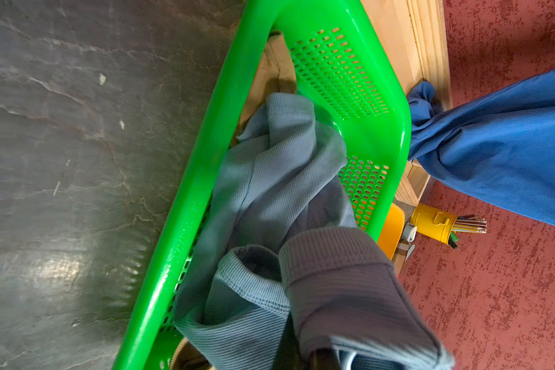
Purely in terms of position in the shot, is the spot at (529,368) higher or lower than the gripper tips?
lower
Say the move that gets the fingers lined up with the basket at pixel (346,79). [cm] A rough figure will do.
4 centimetres to the right, 8 centimetres up
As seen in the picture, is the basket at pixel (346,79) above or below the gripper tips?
above
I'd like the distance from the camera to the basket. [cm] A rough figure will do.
23 centimetres
